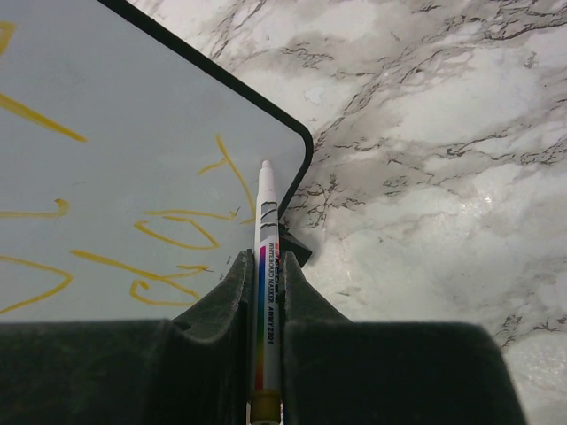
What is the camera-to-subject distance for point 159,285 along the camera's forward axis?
0.19m

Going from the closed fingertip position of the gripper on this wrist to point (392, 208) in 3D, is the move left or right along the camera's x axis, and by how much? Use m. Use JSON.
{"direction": "right", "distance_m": 0.070}

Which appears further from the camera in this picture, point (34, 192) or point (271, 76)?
point (271, 76)

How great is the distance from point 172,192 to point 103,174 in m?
0.03

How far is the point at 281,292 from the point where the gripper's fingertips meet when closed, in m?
0.04

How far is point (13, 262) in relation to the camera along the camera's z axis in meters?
0.14

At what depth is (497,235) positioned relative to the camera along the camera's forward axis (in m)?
0.18

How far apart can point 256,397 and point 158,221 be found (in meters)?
0.11

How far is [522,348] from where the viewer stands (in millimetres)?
174

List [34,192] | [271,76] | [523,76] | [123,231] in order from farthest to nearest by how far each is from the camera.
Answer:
[271,76], [523,76], [123,231], [34,192]

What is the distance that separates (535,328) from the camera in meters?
0.17

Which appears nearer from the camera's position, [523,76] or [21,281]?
[21,281]

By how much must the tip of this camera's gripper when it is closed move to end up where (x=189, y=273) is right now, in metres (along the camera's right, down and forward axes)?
(-0.049, 0.013, 0.047)

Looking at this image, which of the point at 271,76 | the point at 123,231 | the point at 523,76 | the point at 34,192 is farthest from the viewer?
the point at 271,76

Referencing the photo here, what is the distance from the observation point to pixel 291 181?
209 mm

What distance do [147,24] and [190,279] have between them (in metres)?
0.13

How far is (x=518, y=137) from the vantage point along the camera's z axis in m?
0.18

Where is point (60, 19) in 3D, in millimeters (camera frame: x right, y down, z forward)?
(-77, -67, 117)

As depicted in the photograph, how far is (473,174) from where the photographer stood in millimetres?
192

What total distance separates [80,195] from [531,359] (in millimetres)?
226

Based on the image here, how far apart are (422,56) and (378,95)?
0.03 metres

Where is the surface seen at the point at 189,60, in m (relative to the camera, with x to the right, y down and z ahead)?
(-0.041, -0.066, 0.146)

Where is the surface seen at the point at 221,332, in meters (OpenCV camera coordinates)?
(-0.013, 0.023, 0.069)

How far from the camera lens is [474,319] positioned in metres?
0.18

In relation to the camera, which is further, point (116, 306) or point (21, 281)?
point (116, 306)

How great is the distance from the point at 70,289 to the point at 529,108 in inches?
9.83

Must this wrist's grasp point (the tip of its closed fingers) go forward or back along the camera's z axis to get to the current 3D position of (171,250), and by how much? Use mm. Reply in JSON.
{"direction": "forward", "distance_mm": 33}
